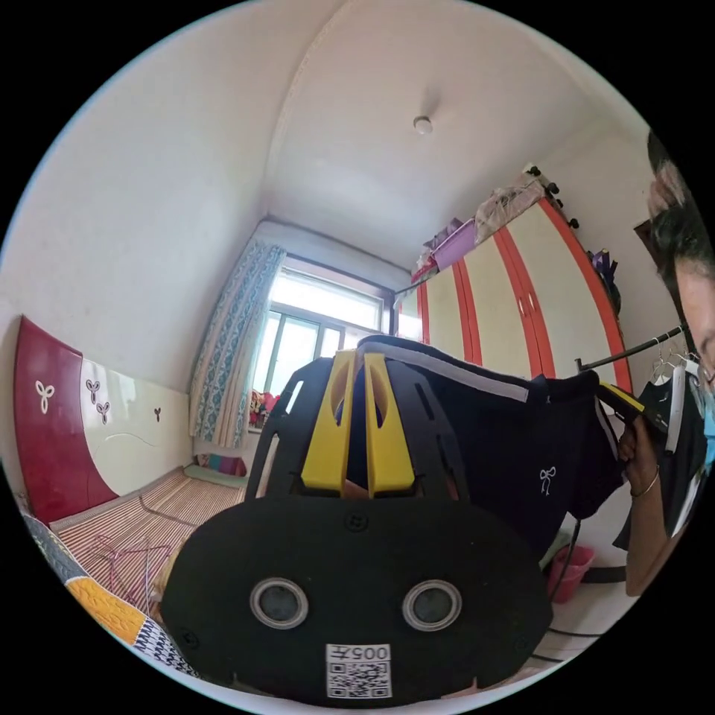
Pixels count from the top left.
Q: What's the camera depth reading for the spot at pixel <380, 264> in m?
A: Roughly 2.67 metres.
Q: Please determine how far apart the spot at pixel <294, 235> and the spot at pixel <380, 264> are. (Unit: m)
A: Roughly 1.19 metres.
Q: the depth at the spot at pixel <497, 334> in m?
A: Roughly 1.17 metres.
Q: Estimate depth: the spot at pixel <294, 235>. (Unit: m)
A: Roughly 2.24 metres.
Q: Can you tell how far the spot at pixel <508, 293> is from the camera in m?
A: Roughly 1.12 metres.
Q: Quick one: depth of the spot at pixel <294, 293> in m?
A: Roughly 2.38 metres.
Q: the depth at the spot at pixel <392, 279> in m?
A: Roughly 2.69 metres.
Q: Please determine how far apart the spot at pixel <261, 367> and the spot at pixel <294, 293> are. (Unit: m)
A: Roughly 0.96 metres.
